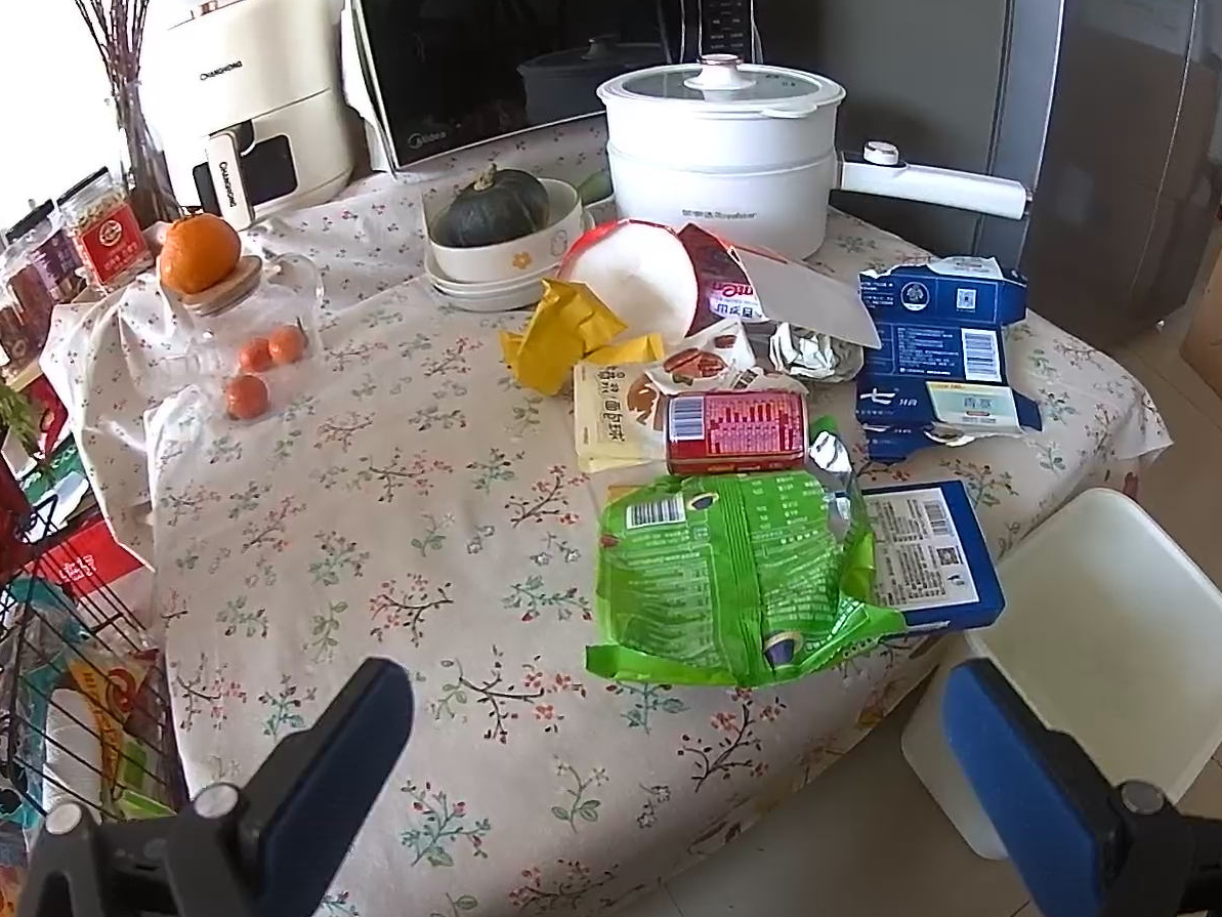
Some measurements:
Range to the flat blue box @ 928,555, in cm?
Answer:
32.3 cm
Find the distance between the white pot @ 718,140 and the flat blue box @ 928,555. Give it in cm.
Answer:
36.7 cm
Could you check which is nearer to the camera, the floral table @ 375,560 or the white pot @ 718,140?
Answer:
the floral table
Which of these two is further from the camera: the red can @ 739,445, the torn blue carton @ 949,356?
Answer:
the torn blue carton
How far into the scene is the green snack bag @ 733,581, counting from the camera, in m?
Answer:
0.316 m
